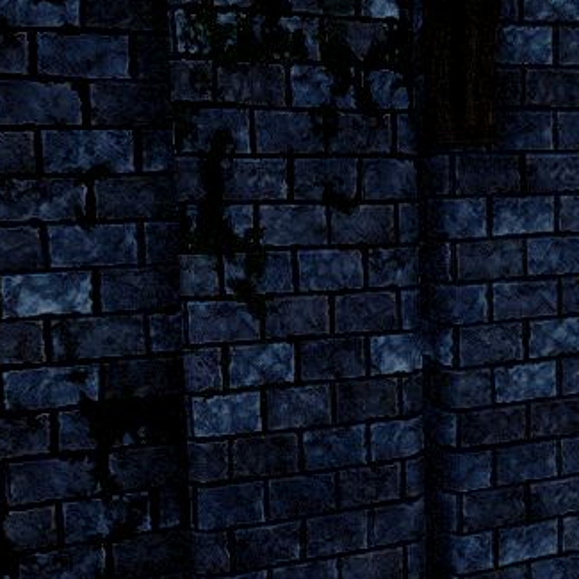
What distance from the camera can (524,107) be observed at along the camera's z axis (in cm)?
238

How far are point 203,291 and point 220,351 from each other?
0.25 meters

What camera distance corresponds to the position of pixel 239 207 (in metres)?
2.22

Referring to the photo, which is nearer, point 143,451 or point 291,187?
point 291,187

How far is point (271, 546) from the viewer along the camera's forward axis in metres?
2.41

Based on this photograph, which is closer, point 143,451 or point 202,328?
point 202,328

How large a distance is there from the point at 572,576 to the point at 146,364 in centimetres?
220

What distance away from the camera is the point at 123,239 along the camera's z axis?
7.99 feet

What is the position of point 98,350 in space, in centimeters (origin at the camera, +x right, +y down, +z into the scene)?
(-79, 25, 248)

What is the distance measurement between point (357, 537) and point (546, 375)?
109 centimetres

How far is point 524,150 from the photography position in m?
2.41

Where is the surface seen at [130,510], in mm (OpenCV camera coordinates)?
(-673, 940, 2586)

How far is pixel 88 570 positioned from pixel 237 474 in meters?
0.83

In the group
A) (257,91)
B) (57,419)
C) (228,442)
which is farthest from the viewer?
(57,419)

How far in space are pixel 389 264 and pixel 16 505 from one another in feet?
5.99

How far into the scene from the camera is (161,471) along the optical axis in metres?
2.59

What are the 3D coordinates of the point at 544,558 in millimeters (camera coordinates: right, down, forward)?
(1181, 1231, 2668)

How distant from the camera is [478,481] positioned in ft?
8.39

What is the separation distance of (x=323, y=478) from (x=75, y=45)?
6.70 ft

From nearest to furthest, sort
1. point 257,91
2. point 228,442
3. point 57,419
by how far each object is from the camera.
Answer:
point 257,91
point 228,442
point 57,419

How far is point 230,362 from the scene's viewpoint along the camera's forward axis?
7.50 feet

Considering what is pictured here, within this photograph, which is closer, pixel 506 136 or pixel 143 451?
pixel 506 136

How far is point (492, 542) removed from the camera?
103 inches
